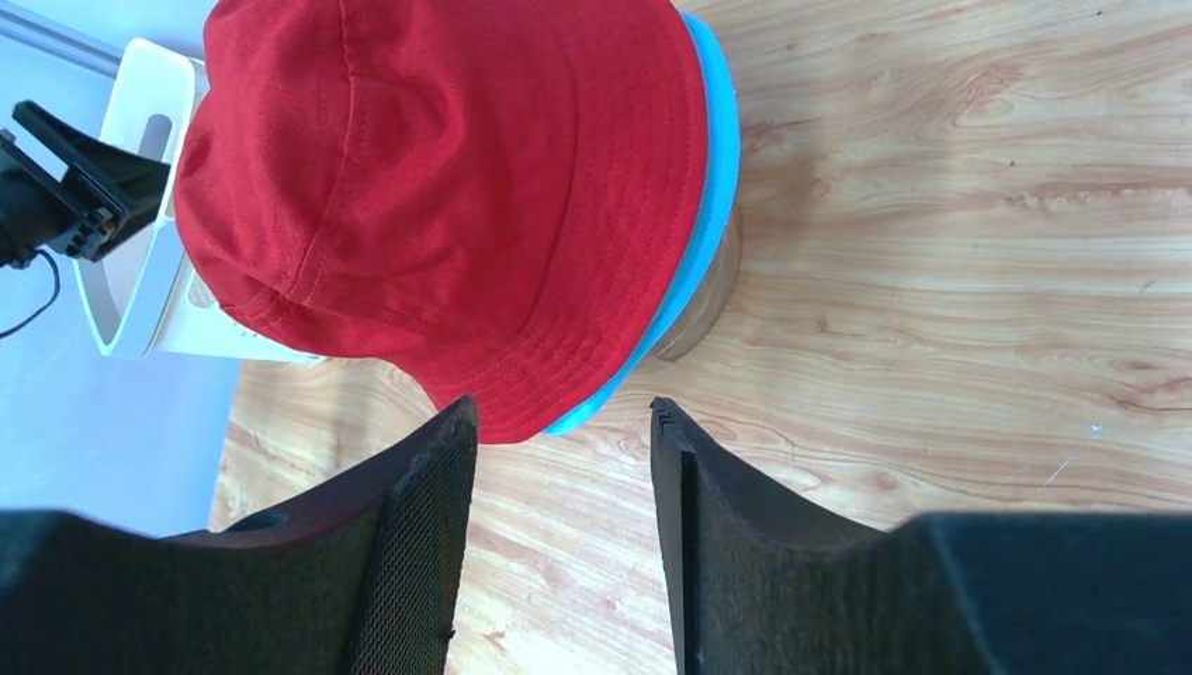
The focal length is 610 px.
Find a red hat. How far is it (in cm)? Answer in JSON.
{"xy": [450, 197], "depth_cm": 19.8}
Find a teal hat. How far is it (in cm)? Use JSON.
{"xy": [721, 169], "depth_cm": 23.0}
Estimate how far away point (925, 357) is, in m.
0.282
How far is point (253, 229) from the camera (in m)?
0.192
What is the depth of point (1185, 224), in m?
0.231
